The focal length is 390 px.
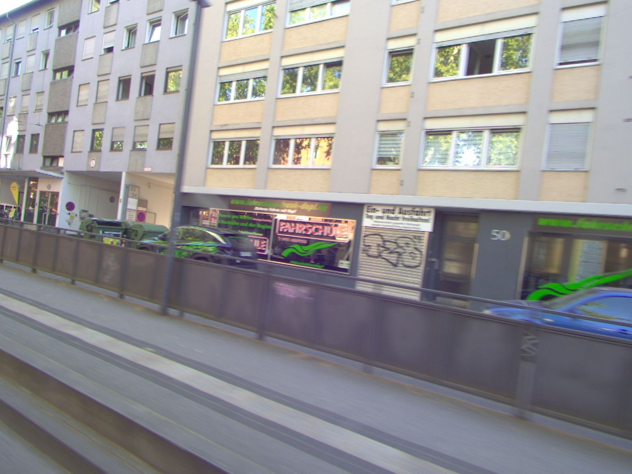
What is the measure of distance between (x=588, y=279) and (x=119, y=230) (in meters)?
15.8

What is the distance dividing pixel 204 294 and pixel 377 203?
927 cm

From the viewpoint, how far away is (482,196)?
12172 mm

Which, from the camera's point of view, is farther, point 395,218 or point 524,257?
point 395,218

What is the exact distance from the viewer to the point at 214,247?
11.1 meters

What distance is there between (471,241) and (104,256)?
11130mm

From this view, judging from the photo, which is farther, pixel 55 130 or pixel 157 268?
pixel 55 130

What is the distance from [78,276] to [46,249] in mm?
1218

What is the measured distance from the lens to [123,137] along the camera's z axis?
21.1 metres

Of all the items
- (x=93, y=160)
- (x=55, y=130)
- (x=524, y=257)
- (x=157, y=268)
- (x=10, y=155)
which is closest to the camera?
(x=157, y=268)

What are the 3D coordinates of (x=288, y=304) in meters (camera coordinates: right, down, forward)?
(-0.33, 0.78, 4.64)

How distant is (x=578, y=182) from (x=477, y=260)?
326 centimetres

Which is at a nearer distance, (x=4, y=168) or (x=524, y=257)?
(x=524, y=257)

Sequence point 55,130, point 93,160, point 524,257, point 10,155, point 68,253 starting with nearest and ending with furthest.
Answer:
point 68,253
point 524,257
point 93,160
point 55,130
point 10,155

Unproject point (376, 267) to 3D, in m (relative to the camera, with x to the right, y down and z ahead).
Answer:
(2.09, 1.02, 13.69)

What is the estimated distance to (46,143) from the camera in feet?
81.1

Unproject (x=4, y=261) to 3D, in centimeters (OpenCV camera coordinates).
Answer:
(-683, 51, 818)

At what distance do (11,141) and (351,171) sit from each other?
27.2 meters

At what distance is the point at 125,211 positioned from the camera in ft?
68.1

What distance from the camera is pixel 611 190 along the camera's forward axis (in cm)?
1064

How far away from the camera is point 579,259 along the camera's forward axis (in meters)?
11.3

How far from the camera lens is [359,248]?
1399 centimetres

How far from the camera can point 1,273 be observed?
7.01m
